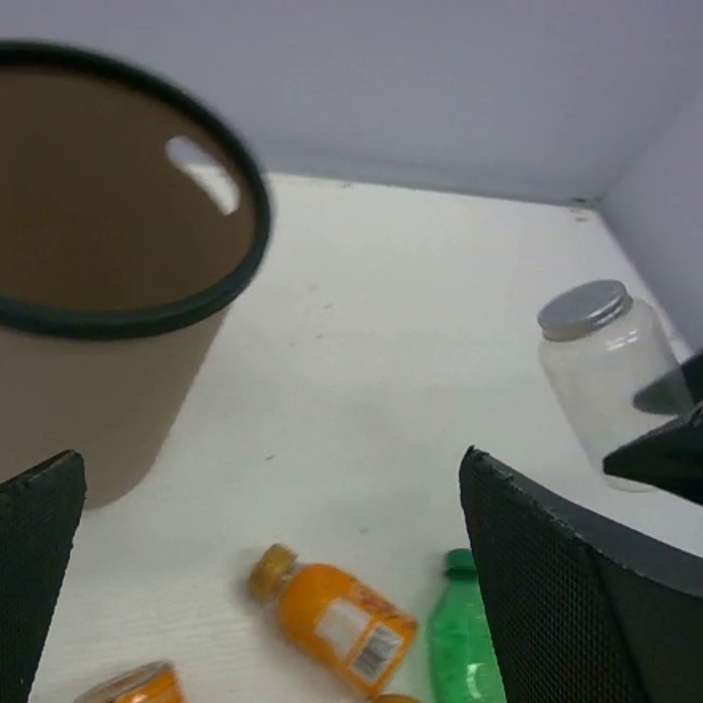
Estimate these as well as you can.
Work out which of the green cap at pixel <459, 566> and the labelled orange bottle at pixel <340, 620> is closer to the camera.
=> labelled orange bottle
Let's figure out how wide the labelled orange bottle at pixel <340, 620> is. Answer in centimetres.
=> 6.0
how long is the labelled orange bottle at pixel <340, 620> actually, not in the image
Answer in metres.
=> 0.115
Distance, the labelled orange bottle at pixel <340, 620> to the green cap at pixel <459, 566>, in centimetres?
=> 13.1
